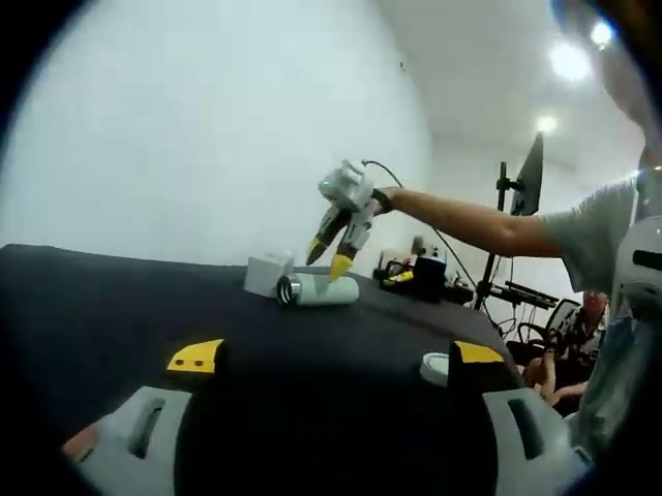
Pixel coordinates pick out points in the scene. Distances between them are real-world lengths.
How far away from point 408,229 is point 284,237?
4.976 ft

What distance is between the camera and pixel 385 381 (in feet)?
0.63

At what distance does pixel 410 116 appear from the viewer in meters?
1.47

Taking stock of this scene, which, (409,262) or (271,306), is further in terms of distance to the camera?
(409,262)

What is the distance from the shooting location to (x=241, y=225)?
550mm

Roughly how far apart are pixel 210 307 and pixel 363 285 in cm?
53.0

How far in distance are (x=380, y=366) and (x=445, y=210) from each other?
0.875ft

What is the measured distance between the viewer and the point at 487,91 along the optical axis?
47.06 inches

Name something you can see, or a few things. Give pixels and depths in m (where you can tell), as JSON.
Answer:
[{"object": "round white lid", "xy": [435, 367], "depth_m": 0.208}, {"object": "black table", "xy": [114, 301]}]

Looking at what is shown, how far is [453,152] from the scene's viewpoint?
219.4 cm

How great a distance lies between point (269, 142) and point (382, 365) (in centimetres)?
60.1

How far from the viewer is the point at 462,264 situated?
215.6 cm

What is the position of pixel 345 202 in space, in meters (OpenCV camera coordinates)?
(0.018, -0.076, 0.353)

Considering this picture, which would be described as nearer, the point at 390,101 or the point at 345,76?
the point at 345,76

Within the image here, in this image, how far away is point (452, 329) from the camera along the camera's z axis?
0.40 meters

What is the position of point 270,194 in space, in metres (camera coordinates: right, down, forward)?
(-0.189, -0.157, 0.611)

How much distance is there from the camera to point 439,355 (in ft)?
0.77

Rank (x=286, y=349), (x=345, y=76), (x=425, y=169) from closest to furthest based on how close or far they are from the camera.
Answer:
(x=286, y=349), (x=345, y=76), (x=425, y=169)
